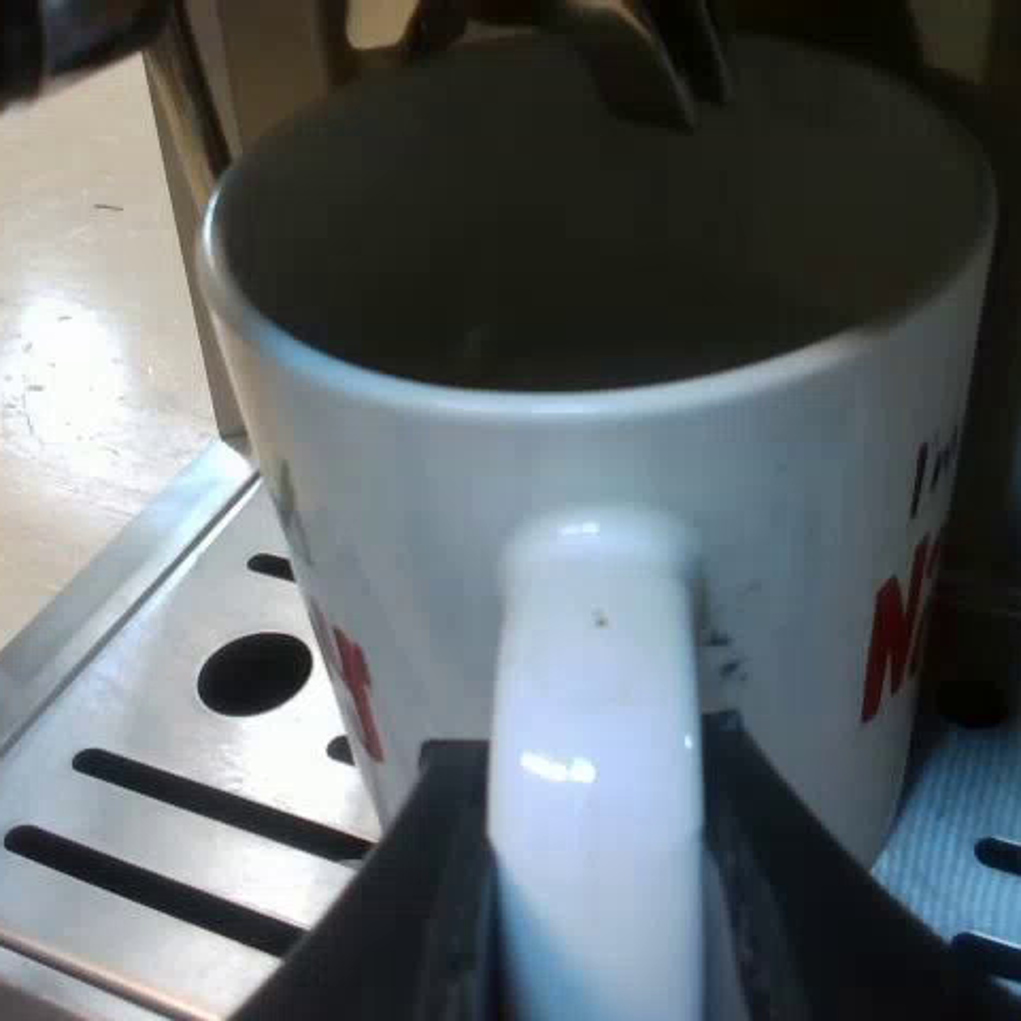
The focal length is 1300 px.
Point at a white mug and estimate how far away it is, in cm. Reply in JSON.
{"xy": [554, 530], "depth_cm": 11.8}
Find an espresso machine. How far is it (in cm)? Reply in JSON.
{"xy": [128, 819], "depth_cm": 19.5}
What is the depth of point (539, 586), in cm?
11.2
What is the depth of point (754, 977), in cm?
8.2
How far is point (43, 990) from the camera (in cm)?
17.7
